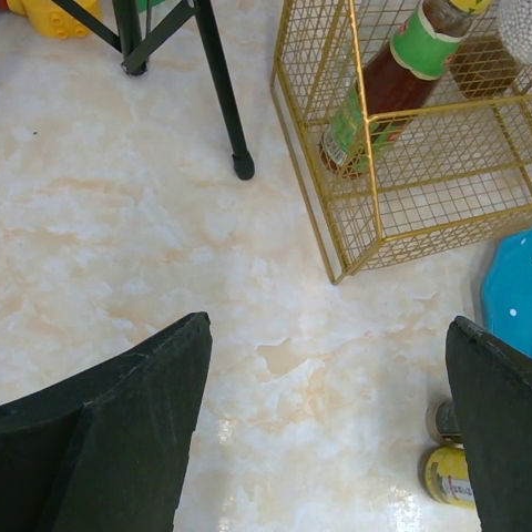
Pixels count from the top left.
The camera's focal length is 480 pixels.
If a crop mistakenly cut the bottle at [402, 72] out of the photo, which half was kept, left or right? left
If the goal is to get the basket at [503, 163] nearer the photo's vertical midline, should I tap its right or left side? right
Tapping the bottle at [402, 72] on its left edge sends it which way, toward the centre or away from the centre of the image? away from the centre
